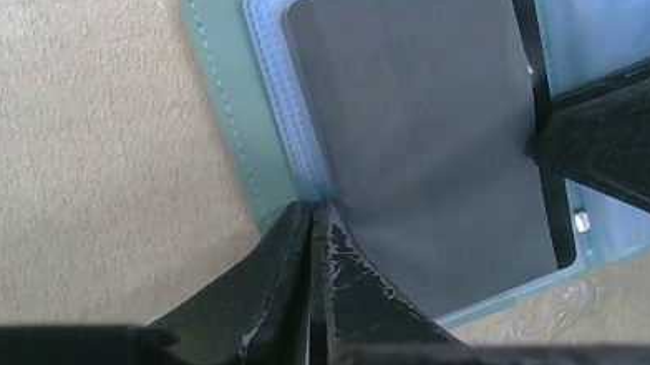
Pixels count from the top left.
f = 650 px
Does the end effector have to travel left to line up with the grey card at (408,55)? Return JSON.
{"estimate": false}

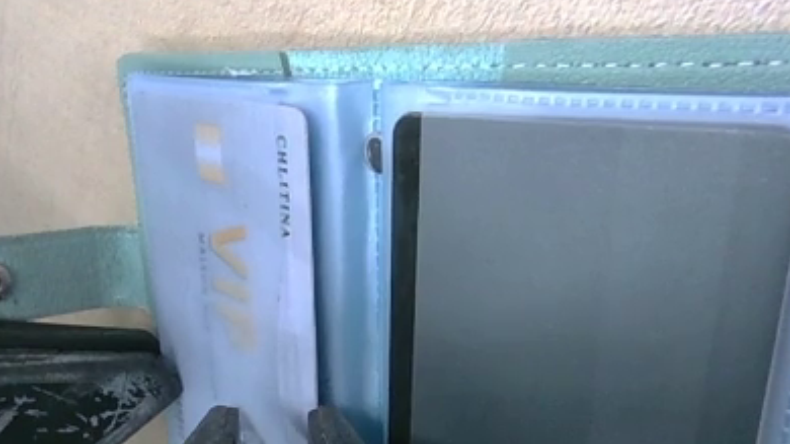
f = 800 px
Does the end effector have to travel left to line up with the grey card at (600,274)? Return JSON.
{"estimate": false}

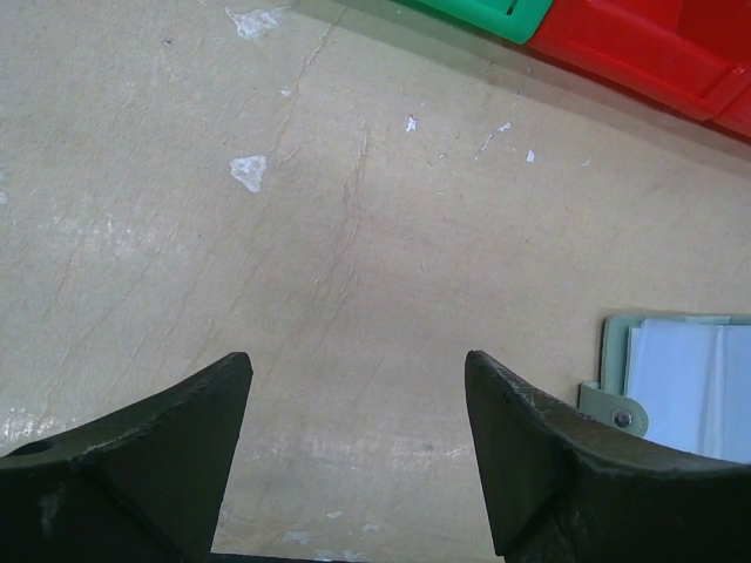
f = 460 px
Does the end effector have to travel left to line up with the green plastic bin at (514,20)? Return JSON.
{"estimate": false}

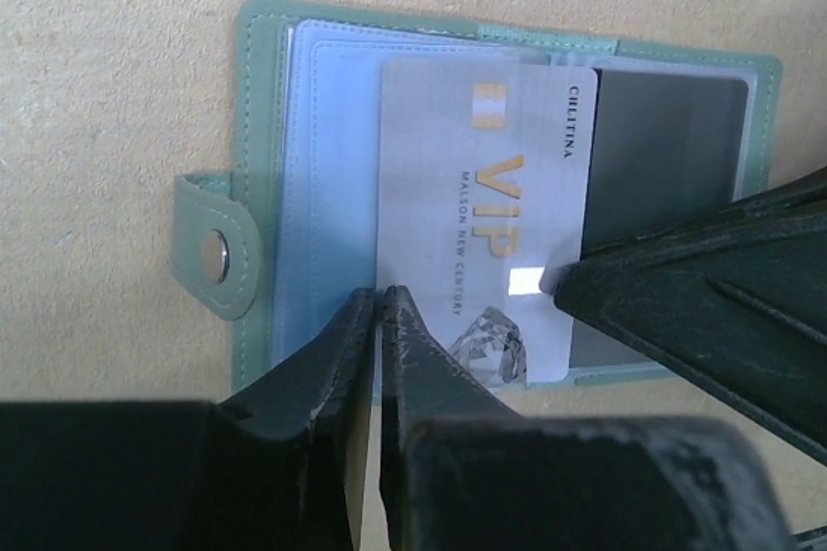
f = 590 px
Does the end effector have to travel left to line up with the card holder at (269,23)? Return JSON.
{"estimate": true}

